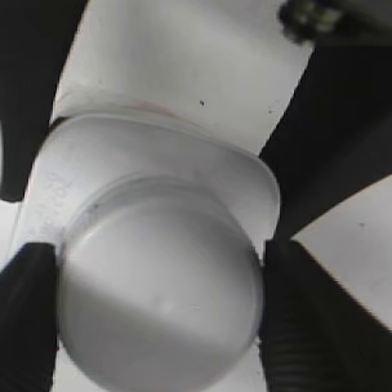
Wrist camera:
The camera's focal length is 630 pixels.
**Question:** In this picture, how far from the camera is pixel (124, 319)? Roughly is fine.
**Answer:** ~12 cm

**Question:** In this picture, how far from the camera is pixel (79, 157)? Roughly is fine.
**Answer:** ~14 cm

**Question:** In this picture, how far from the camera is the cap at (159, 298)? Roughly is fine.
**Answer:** ~12 cm

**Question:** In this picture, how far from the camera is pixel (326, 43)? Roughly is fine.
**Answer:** ~11 cm

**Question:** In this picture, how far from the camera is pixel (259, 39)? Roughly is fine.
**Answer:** ~23 cm

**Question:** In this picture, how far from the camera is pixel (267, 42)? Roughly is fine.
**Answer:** ~24 cm

